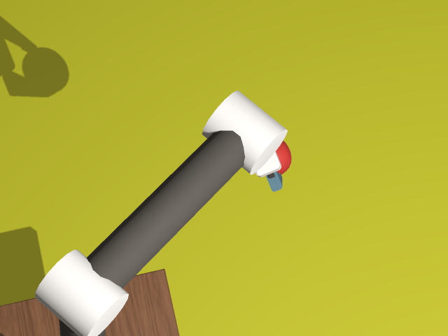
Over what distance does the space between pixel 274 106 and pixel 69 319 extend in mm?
1807

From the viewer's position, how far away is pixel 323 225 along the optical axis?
122.82 inches

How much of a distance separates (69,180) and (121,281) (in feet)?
5.545

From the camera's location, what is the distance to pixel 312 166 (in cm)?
316.3

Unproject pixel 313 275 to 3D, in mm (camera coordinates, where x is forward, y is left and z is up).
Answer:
(3083, -224, -269)

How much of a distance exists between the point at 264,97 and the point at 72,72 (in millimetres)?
511

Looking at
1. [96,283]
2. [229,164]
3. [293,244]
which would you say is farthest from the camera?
[293,244]

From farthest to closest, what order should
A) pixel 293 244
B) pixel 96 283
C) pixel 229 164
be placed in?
pixel 293 244 → pixel 229 164 → pixel 96 283

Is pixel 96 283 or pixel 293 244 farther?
pixel 293 244

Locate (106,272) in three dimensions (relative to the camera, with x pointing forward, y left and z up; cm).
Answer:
(147.8, 14.2, -12.6)

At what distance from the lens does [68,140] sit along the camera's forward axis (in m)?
3.185

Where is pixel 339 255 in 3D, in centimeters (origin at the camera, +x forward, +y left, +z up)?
(309.7, -29.0, -22.1)

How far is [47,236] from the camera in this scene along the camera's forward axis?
3.114m

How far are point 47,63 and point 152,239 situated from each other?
5.942 feet

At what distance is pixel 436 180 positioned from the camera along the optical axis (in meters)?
3.151

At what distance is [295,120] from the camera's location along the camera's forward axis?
3.198 metres

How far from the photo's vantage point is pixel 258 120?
1.596 metres

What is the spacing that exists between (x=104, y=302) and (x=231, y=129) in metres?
0.293

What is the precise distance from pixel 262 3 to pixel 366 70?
1.090ft

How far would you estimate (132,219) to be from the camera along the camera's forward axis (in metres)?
1.520

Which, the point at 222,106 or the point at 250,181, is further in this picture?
the point at 250,181

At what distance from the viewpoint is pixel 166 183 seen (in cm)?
155.3
